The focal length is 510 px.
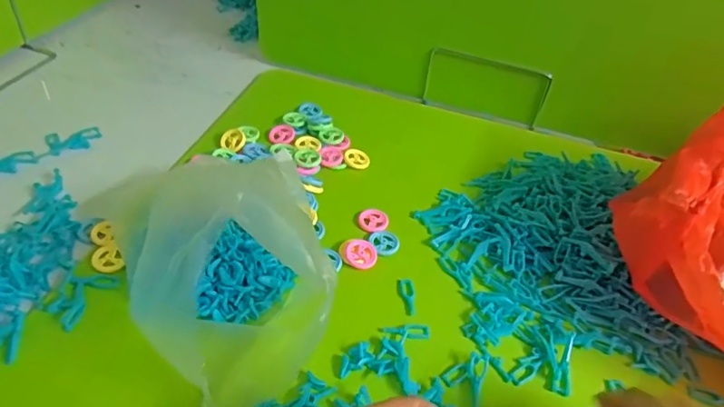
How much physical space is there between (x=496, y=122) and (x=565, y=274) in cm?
25.5

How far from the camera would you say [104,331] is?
410mm

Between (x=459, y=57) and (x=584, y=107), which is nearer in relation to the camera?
(x=459, y=57)

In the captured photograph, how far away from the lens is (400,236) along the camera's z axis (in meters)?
0.492

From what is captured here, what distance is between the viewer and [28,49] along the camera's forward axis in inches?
25.21

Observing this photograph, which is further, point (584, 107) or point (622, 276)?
point (584, 107)

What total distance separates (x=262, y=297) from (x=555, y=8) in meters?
0.589

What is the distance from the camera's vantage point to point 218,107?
631mm

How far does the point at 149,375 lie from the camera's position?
1.414 ft

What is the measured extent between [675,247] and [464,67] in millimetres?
314

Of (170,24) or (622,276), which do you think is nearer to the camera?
(622,276)

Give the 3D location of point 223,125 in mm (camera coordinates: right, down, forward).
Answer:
(-158, -89, 585)

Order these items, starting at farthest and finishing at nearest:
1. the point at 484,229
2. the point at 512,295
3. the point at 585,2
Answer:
the point at 585,2
the point at 484,229
the point at 512,295

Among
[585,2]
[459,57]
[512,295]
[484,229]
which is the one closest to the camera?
[512,295]

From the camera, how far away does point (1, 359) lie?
0.361 metres

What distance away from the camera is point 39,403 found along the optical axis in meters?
0.372

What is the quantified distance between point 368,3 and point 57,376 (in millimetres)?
561

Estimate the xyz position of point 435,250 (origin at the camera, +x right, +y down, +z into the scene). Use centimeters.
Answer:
(7.0, 4.4, 48.4)

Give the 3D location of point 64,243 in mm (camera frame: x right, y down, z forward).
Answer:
(-257, 34, 443)

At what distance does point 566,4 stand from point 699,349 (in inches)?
19.70

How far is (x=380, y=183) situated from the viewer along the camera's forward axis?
0.547 metres

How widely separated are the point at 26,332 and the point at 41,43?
43.3 centimetres

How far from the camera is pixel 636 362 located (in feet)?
1.363
